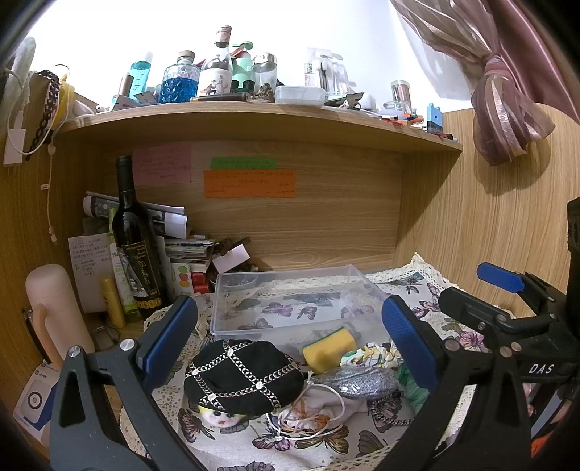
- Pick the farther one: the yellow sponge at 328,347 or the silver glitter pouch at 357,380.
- the yellow sponge
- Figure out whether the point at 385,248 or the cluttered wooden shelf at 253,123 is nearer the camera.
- the cluttered wooden shelf at 253,123
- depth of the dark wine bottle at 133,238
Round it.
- approx. 11 inches
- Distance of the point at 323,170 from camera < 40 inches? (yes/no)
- yes
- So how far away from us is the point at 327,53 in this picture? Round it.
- approx. 16 inches
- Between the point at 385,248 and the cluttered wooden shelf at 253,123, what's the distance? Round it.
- approx. 20 inches
